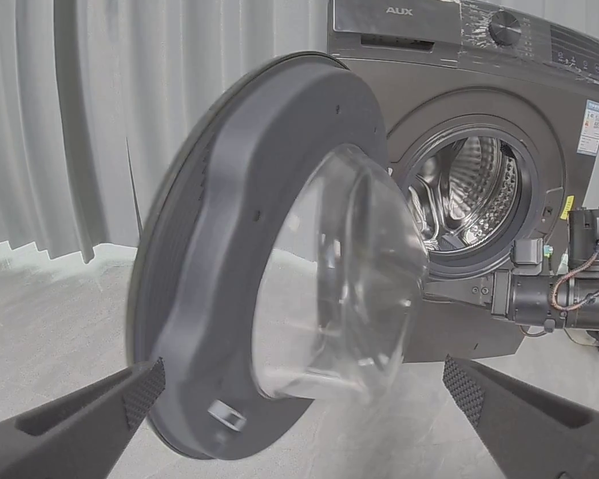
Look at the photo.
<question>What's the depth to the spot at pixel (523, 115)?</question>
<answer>Somewhere near 17.3 inches.</answer>
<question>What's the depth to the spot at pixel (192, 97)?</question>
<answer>Somewhere near 37.6 inches.</answer>
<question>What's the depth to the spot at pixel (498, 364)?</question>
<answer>Somewhere near 28.6 inches.</answer>
